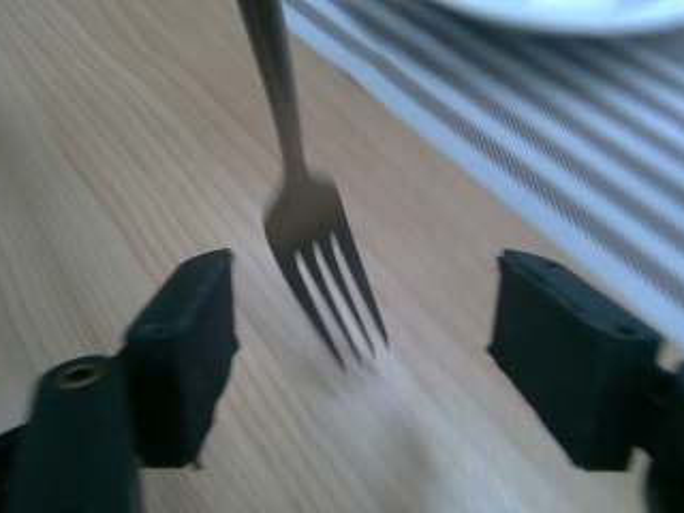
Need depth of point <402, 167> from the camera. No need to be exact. 21 centimetres
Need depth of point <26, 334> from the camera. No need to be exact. 16 centimetres
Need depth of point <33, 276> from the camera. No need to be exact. 18 centimetres
